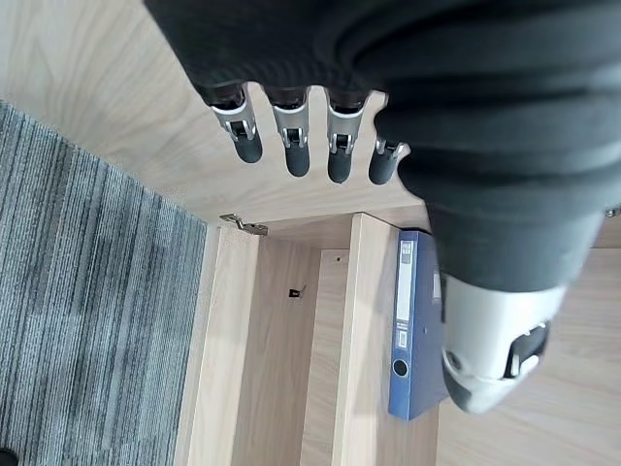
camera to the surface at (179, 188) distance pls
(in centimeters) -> approximately 56.7 cm
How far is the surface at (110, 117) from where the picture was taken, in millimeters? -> approximately 408 mm
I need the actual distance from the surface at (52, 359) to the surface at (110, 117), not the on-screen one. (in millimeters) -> approximately 422 mm
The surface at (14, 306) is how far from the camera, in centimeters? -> approximately 48.8 cm
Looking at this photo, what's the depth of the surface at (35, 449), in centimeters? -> approximately 50.2 cm
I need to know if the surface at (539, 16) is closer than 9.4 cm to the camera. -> yep
